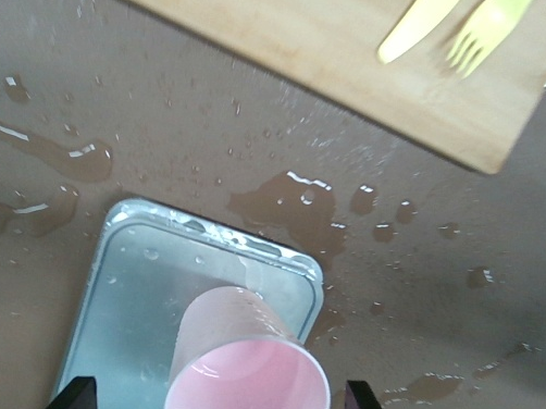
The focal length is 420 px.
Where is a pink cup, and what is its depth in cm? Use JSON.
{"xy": [248, 394], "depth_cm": 24.3}
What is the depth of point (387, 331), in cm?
33.0
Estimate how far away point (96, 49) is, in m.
0.243
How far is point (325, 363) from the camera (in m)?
0.332
